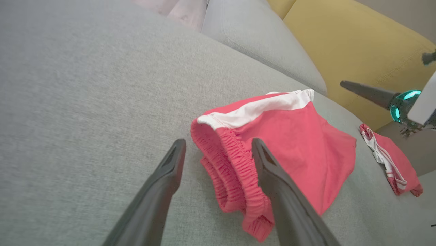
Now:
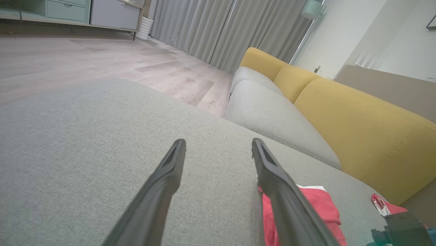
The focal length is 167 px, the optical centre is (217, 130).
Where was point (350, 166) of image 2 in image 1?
[336, 94]
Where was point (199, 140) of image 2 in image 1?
[152, 60]
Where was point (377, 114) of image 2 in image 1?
[379, 33]
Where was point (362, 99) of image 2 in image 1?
[365, 13]
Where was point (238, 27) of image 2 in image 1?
out of view
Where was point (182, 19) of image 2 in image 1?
out of view
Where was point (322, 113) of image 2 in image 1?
[314, 32]
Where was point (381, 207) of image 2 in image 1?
[369, 138]
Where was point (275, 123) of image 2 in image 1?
[262, 41]
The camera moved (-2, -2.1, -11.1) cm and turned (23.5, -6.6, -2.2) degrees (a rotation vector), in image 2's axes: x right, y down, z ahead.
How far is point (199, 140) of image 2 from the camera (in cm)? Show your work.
Same point in image 1: (152, 60)
Lens distortion: small
With the camera's turn undone = (152, 60) rotated by (-23.5, 6.6, 2.2) degrees = (179, 132)
Parallax in x = 179 - 199 = -20 px
Pixels from centre = 179 - 217 = -38 px
Depth = (focal length * move right - pixels from centre * move ahead) / parallax = (167 * (-2) - (-38) * (-11.1)) / (-20) = (-334 - 421.8) / (-20) = -755.8 / (-20) = 37.8 cm
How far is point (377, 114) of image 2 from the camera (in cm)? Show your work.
Same point in image 1: (379, 33)
Lens distortion: too large to triangulate
Estimated depth ≈ 77.0 cm
